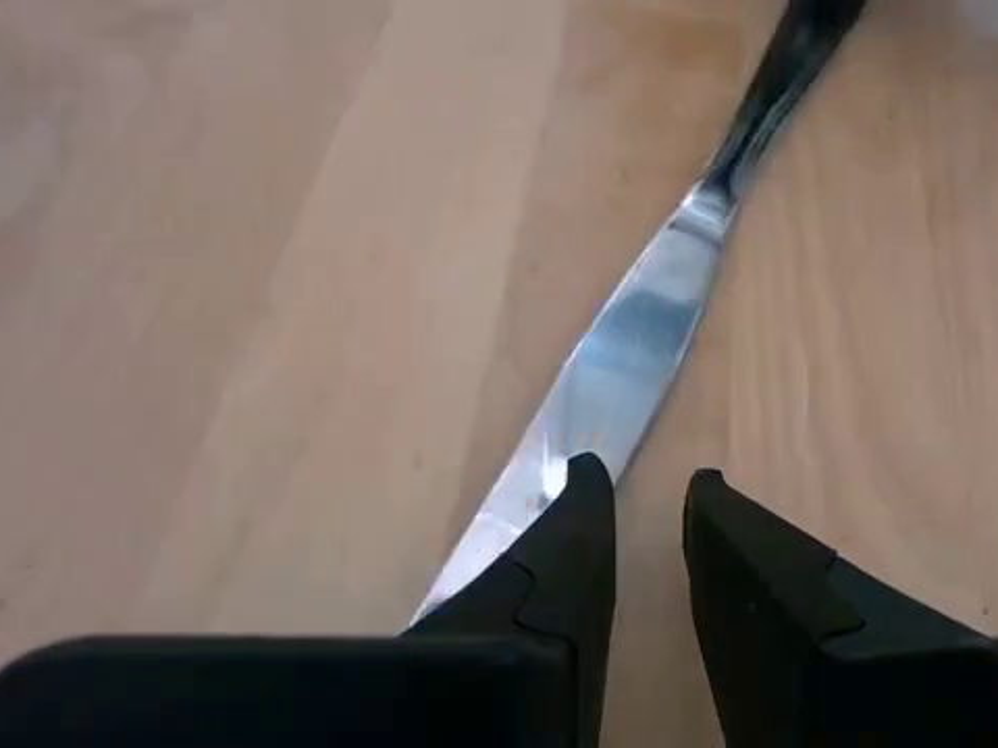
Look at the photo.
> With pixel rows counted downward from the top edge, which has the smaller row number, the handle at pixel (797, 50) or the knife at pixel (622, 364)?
The handle.
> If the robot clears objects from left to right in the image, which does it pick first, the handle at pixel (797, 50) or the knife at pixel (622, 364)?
The knife.
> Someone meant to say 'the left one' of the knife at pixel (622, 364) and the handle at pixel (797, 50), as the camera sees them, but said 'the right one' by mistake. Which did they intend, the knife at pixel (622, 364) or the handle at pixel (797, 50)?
The knife.
